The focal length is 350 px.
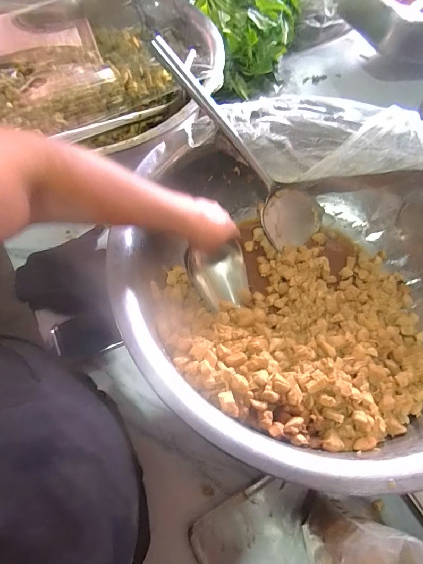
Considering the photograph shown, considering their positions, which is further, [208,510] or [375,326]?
[375,326]

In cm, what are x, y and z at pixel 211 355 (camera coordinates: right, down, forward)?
(0.0, 9.2, 43.9)

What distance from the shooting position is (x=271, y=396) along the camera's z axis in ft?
1.33

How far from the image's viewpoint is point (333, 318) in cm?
53.1

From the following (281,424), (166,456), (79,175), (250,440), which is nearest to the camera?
(79,175)

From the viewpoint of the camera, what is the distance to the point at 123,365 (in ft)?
1.79

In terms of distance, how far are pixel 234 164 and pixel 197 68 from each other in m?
0.20

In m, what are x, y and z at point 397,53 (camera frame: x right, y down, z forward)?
(0.431, -0.530, 0.816)

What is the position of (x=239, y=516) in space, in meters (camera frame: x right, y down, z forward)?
(0.037, 0.307, 0.457)

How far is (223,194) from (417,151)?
31.1cm

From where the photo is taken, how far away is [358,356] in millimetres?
468

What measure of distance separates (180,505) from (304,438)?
0.20 metres

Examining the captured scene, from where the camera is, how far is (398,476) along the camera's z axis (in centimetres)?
34.5

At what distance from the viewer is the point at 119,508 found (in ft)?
0.97

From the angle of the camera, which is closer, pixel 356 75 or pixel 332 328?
pixel 332 328

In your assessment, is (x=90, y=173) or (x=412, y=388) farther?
(x=412, y=388)

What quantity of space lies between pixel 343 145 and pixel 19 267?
59.1 cm

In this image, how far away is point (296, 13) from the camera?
89.9 cm

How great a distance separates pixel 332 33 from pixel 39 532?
1228 millimetres

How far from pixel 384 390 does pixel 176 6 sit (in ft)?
2.69

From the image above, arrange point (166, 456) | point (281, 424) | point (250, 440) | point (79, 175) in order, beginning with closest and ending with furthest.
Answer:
point (79, 175), point (250, 440), point (281, 424), point (166, 456)

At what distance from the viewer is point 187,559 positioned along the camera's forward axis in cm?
43.5

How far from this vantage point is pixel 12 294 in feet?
1.96
